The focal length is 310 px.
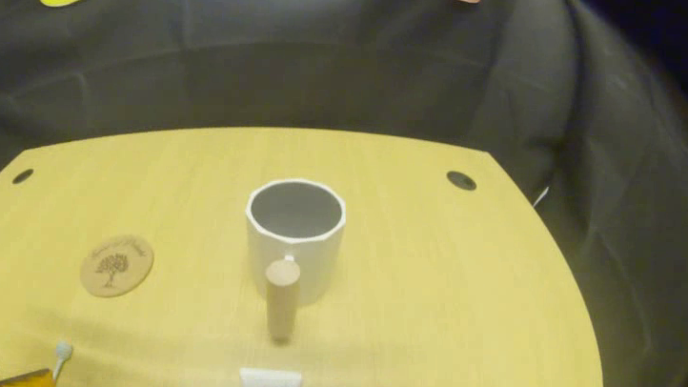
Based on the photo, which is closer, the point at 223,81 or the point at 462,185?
the point at 462,185

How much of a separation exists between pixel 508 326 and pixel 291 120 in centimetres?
58.3

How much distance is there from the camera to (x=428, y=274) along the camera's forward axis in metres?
0.321

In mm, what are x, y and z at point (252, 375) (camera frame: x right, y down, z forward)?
(-61, 149, 180)

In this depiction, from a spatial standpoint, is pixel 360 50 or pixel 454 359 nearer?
pixel 454 359

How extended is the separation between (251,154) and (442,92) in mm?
438

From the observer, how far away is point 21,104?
1.479 ft

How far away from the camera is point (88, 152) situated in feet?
1.568

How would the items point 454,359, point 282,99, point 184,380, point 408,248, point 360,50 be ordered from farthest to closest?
point 282,99 → point 360,50 → point 408,248 → point 454,359 → point 184,380

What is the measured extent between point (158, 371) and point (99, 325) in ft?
0.287

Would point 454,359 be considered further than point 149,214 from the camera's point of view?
No

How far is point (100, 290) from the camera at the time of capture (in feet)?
0.742

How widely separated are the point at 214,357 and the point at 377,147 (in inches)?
19.01

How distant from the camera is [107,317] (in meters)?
0.205

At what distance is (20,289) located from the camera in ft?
0.631

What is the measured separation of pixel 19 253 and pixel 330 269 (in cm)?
42.0

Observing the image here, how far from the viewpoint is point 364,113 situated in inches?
25.75

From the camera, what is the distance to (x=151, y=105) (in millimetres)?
591

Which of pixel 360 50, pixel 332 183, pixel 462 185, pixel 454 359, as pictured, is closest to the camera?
pixel 454 359

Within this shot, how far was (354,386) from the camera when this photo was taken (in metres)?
0.203

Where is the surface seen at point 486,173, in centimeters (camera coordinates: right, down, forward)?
(29.1, -6.1, 57.5)

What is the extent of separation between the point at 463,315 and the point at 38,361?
44.2 centimetres

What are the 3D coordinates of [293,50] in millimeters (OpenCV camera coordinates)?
(-76, -332, 558)
